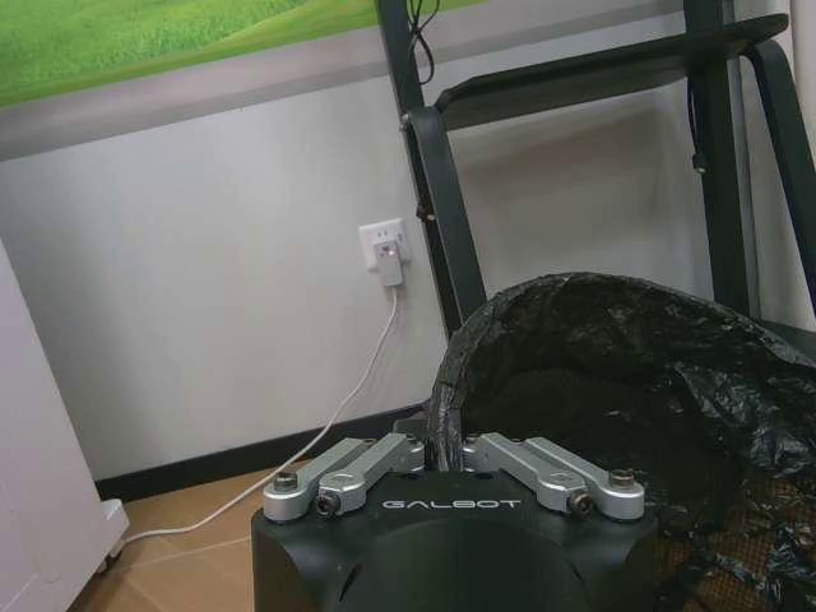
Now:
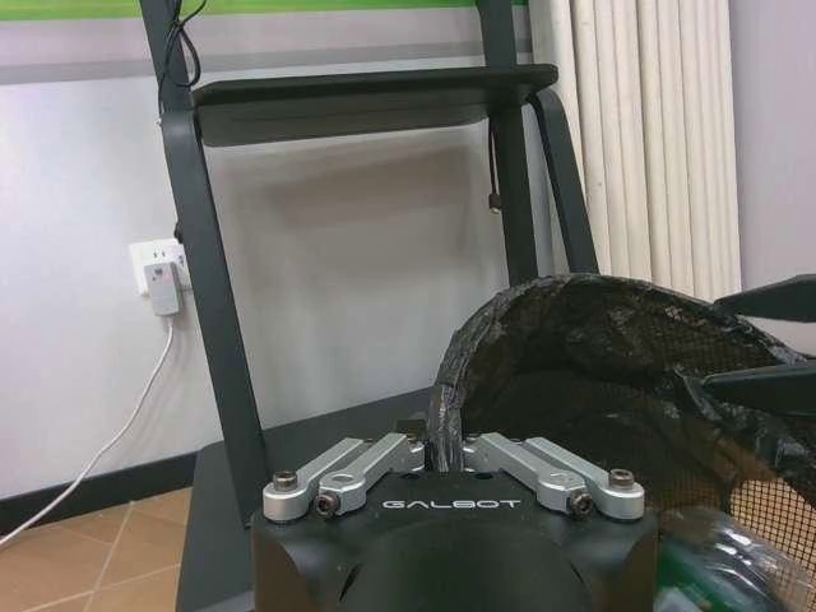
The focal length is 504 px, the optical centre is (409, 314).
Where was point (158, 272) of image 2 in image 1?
[385, 249]
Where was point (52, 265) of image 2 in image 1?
[303, 248]
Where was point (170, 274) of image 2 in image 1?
[394, 251]
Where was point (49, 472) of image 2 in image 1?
[303, 418]
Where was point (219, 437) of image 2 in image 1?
[434, 393]
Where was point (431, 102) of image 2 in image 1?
[645, 71]
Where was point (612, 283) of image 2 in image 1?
on the gripper
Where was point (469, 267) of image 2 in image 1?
[661, 229]
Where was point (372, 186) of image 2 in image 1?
[566, 158]
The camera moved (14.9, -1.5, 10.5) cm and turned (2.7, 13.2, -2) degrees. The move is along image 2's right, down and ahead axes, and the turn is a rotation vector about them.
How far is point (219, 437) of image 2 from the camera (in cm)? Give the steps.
In image 1: (434, 393)
Lens distortion: small
Without the rotation = (434, 393) rotated by (-2.7, -13.2, 2) degrees = (313, 418)
Disparity in x = 313 − 219 = 94 px
Pixels from centre = 313 − 409 = -96 px
Depth = (focal length × move right − pixels from centre × move ahead) / disparity = (504 × 14.9 − (-96) × 10.5) / 94 = (7509.6 − (-1008)) / 94 = 8517.6 / 94 = 90.6 cm
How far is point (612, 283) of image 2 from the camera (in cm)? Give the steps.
In image 1: it moves with the camera, so can't triangulate
Estimated depth ≈ 26.5 cm
